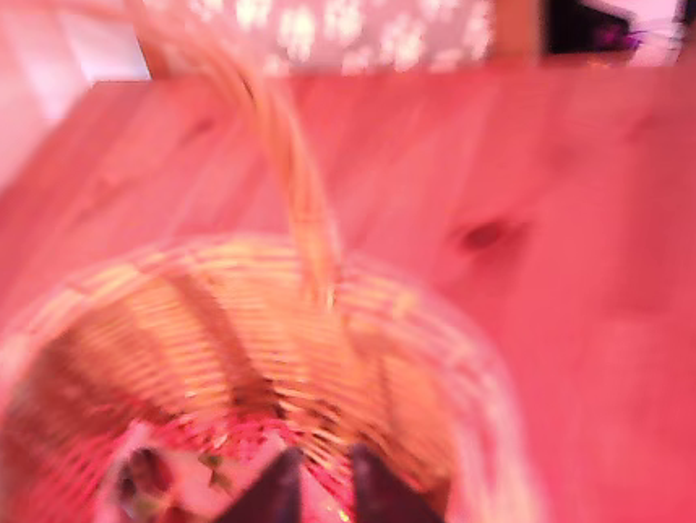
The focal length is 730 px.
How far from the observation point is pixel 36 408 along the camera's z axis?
0.314 meters

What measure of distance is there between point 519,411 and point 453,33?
0.293 metres

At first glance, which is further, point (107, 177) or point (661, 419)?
point (107, 177)

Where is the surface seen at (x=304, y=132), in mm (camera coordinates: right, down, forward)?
(-33, -96, 555)

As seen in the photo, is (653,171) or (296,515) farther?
(653,171)

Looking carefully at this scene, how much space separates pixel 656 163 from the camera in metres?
0.448

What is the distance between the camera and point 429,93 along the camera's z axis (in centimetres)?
54.8

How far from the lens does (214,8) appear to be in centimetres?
60.0

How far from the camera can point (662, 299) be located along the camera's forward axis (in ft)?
1.269

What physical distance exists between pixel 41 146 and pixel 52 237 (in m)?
0.118

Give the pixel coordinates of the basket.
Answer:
[93, 302]

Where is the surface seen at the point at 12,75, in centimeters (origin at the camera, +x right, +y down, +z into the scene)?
(-27.3, -15.1, 59.3)

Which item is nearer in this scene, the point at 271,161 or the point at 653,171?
the point at 653,171

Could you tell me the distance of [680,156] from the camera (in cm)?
44.7

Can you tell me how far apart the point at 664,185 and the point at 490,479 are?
0.893 ft

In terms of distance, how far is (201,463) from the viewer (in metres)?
0.312

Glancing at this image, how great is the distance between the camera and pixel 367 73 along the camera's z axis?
0.584 meters

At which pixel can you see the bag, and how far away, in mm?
[167,486], 300 mm

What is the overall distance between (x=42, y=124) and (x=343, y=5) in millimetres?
276
